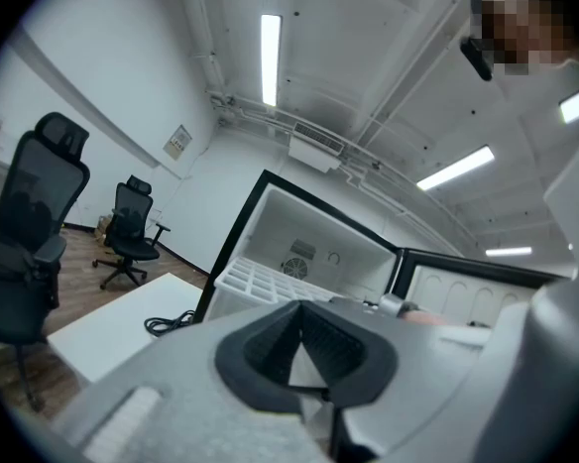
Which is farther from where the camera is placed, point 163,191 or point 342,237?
point 163,191

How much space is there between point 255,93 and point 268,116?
49.6 cm

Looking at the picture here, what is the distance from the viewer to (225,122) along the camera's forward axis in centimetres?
293.5

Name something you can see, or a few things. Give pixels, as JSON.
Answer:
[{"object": "shelf", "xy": [260, 283]}]

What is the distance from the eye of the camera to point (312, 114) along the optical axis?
2.295 meters

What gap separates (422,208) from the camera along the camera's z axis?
110.19 inches

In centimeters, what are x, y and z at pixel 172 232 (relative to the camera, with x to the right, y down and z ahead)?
(-252.7, 3.2, 275.7)

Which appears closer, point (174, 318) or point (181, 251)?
point (174, 318)

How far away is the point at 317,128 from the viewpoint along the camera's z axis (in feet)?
7.078

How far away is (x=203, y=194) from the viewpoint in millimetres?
2862

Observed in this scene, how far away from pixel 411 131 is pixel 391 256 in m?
2.748

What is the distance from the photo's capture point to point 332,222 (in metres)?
0.337

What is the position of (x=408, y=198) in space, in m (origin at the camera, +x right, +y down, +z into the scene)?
(2.689, -0.729, 2.795)

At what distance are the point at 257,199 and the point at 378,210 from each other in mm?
3439

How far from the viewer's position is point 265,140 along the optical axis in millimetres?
3018

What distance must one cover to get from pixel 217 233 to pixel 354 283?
2891 mm

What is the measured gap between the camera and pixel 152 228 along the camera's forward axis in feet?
8.281
